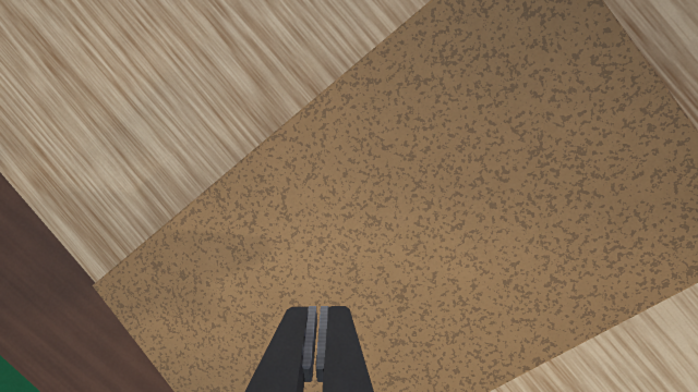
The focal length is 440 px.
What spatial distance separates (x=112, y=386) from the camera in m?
0.223

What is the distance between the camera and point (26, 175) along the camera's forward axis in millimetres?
210

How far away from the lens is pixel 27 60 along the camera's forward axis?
0.650 feet

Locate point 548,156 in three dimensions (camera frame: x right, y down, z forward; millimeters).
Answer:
(60, -12, 131)

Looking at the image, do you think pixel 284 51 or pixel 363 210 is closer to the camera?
pixel 363 210

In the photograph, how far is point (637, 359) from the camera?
167mm

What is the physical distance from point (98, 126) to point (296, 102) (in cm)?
9.4

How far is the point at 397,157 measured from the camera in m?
0.141

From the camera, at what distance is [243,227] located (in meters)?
0.157

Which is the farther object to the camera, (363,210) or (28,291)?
(28,291)

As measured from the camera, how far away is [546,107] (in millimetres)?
129

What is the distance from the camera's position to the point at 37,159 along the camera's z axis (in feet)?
0.679

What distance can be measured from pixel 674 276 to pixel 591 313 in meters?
0.025

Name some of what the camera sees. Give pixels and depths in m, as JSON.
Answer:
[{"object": "box", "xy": [436, 208], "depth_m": 0.141}]

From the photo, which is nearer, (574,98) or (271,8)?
(574,98)

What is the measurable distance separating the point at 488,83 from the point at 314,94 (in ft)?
0.230

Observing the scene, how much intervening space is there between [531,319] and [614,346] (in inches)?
2.10

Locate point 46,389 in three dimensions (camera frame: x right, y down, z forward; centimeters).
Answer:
(-16.1, 10.3, 23.3)
